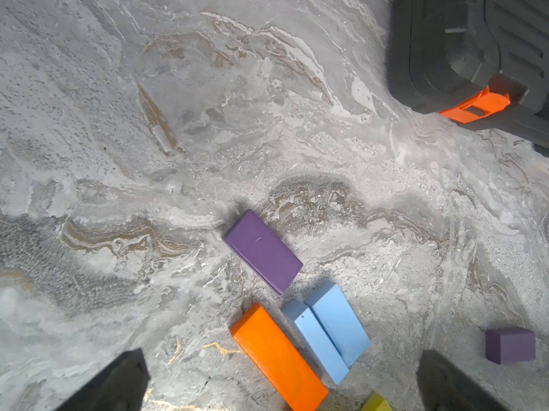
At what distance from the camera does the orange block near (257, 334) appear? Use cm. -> Approximately 21.1 centimeters
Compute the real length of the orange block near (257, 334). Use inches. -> Approximately 3.6 inches
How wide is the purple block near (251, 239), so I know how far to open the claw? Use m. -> Approximately 0.029 meters
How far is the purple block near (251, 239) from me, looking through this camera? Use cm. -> Approximately 21.3 centimeters
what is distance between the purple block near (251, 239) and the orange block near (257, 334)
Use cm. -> Approximately 6.5 centimeters
